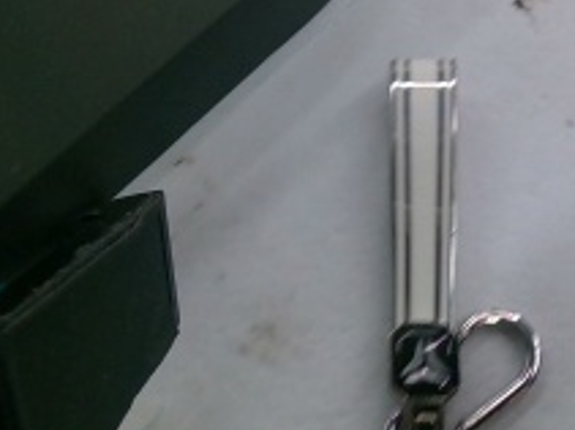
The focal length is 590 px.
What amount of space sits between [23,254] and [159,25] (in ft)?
0.256

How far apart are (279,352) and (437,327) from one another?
0.041 metres

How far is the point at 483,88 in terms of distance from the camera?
168 mm

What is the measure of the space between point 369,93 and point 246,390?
0.089 metres

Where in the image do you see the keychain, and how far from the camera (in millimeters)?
(423, 268), 152 millimeters

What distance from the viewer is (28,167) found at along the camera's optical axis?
7.06 inches

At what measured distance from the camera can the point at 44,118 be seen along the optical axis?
0.184 metres

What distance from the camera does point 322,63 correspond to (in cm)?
17.9

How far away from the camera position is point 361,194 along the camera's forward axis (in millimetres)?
164

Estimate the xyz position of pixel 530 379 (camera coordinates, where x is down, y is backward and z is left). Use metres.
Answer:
(0.041, -0.141, -0.060)

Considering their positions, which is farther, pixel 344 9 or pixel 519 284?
pixel 344 9

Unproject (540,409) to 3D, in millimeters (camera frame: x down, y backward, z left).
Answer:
(48, -139, -62)

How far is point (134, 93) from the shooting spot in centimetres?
15.1

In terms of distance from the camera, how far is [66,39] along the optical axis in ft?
0.629

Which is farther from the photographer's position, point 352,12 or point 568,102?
point 352,12

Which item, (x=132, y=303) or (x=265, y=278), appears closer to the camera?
(x=132, y=303)

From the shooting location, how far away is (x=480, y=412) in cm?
14.1

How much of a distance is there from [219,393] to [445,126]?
0.301 ft
